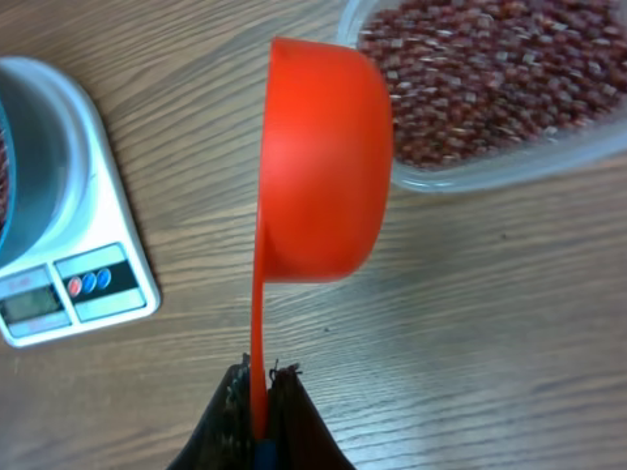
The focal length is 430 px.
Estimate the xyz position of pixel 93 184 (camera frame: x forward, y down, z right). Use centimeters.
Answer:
(29.9, -3.7, -16.4)

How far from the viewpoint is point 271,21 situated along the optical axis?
0.287 metres

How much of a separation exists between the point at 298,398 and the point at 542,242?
10.16 inches

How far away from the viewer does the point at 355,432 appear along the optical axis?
323 mm

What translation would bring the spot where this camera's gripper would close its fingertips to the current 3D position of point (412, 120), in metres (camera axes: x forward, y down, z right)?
(0.146, -0.098, 0.064)

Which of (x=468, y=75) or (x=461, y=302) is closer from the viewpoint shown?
(x=468, y=75)

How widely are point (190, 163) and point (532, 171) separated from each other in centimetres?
22.1

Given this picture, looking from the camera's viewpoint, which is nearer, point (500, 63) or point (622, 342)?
point (500, 63)

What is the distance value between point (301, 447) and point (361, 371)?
26.7 cm

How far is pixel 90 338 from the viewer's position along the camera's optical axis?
0.347m

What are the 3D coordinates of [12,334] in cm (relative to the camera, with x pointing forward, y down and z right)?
(33.9, 8.6, -25.9)

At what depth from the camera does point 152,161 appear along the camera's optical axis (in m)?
0.315

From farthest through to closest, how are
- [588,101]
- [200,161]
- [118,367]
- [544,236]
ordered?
[118,367], [200,161], [544,236], [588,101]

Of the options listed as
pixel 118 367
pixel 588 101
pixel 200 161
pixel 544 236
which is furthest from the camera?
pixel 118 367

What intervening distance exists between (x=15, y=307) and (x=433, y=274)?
13.16 inches

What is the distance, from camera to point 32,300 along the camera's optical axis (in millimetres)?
328

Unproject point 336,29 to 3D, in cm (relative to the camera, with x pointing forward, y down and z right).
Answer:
(28.2, -13.7, 1.5)

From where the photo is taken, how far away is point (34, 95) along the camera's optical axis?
26.5 cm

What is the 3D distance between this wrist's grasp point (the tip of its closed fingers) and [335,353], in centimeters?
23.0

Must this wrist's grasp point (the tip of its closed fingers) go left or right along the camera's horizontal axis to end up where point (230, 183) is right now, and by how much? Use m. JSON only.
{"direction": "left", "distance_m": 0.052}

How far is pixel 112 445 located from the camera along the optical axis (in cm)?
36.0

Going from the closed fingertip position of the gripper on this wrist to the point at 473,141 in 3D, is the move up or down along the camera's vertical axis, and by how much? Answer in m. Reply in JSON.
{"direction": "up", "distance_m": 0.087}

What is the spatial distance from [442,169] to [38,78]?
0.912 ft

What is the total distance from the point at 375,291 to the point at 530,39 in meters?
0.176

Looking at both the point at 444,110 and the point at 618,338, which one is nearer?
the point at 444,110

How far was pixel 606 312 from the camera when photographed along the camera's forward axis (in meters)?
0.286

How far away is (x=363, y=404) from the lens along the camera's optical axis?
1.047 ft
